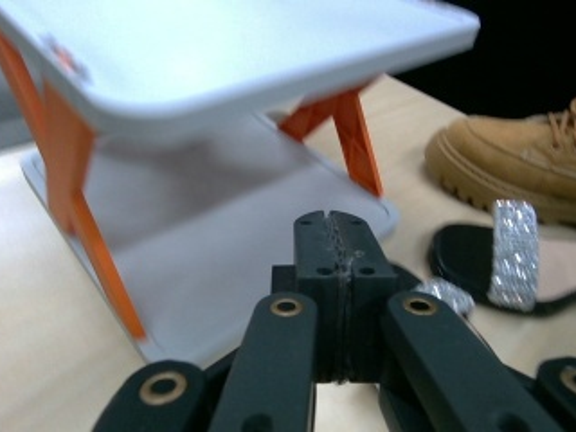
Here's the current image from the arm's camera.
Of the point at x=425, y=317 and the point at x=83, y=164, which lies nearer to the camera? the point at x=425, y=317
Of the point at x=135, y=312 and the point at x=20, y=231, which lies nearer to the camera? the point at x=135, y=312
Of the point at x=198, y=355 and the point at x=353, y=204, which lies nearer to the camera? the point at x=198, y=355
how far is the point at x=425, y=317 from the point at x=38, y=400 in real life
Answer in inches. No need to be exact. 9 inches
